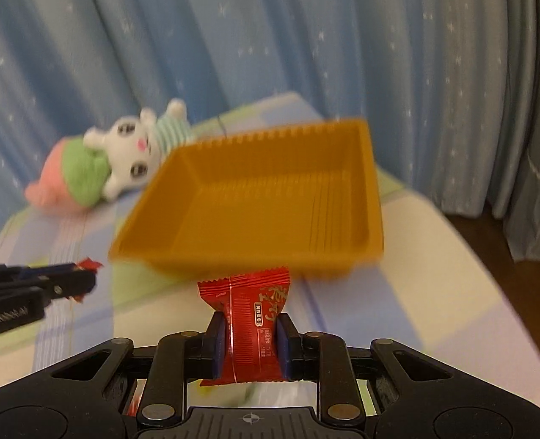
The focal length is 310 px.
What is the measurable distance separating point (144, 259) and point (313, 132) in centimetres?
24.8

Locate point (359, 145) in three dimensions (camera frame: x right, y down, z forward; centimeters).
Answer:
(10.1, -8.4, 34.1)

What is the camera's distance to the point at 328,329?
0.268 metres

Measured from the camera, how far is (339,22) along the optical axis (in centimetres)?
67.6

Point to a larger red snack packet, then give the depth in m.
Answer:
(251, 324), 0.130 m

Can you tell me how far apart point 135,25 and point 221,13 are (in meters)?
0.181

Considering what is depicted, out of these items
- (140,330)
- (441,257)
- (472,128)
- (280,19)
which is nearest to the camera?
(441,257)

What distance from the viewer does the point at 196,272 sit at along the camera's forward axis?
333mm

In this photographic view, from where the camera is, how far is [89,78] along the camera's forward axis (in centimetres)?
52.4

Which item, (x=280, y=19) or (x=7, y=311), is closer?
(x=7, y=311)

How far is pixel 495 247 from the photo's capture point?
109.3 cm

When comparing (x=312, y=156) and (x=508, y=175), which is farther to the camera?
(x=508, y=175)

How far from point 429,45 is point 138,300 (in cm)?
98.3

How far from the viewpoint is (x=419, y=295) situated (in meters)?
0.266

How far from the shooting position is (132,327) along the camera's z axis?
12.41 inches

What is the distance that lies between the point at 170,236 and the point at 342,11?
683mm

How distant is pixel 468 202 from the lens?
46.16 inches

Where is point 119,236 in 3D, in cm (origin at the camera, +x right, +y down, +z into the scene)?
(-16.7, 1.6, 32.6)
